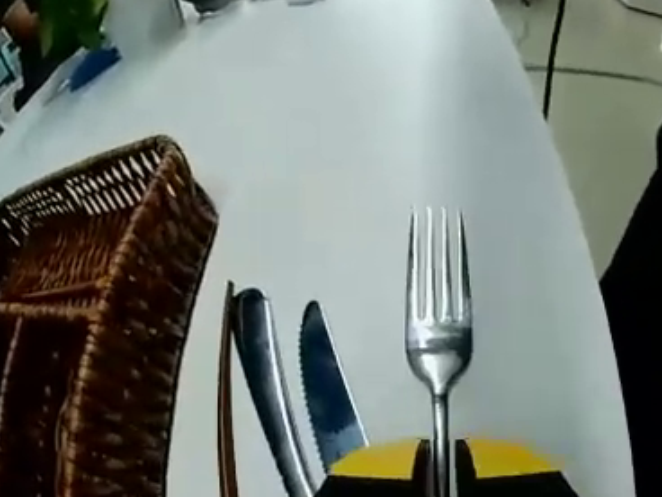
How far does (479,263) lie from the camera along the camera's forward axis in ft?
0.499

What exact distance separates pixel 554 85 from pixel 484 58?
1517mm

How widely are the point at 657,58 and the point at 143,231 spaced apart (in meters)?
2.597

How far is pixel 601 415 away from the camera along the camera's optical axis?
0.102m

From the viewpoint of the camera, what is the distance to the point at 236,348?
159 mm

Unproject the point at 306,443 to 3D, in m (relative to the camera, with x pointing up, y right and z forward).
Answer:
(-0.071, -0.012, 0.127)

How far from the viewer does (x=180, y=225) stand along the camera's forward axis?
6.87 inches

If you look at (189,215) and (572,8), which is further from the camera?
(572,8)

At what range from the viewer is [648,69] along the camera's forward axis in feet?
4.452

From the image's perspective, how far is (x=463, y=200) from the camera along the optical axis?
0.572 feet

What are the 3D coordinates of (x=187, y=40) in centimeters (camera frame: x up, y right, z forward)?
(29.6, -22.6, 46.6)

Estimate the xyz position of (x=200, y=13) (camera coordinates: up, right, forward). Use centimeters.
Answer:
(40.3, -25.4, 54.6)

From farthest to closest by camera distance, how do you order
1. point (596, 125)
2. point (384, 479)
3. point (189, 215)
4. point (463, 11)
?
1. point (596, 125)
2. point (463, 11)
3. point (189, 215)
4. point (384, 479)

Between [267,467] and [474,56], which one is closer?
[267,467]

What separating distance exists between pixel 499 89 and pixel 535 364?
18.9cm

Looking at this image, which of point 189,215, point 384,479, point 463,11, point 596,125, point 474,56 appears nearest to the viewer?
point 384,479

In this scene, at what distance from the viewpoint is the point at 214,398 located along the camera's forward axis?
0.484ft

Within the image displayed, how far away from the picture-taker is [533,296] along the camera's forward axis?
13.7 cm

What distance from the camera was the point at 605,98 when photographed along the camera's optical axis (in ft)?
4.136

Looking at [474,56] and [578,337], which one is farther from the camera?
[474,56]

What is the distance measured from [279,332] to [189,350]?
0.155 ft

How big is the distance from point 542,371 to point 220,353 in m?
0.133

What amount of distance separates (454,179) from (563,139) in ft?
4.270
